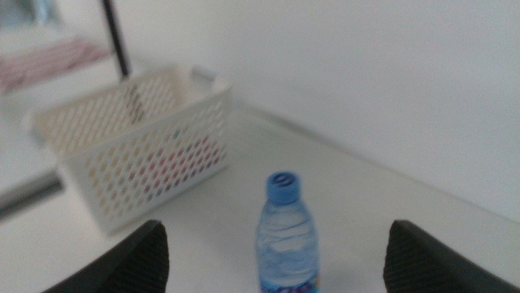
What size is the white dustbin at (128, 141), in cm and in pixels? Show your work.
True size ≈ 26.4 cm
Edges: (70, 176), (227, 83)
Apparent size = sqrt((227 - 70)^2 + (176 - 83)^2) = 182 px
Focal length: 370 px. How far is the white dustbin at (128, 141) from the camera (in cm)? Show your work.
Depth = focal length * true size / apparent size = 370 * 26.4 / 182 = 53.7 cm
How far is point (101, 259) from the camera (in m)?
0.09
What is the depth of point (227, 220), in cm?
54.5
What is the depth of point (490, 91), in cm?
44.0
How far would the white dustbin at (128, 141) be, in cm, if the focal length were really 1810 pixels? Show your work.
Depth = focal length * true size / apparent size = 1810 * 26.4 / 182 = 262.5 cm
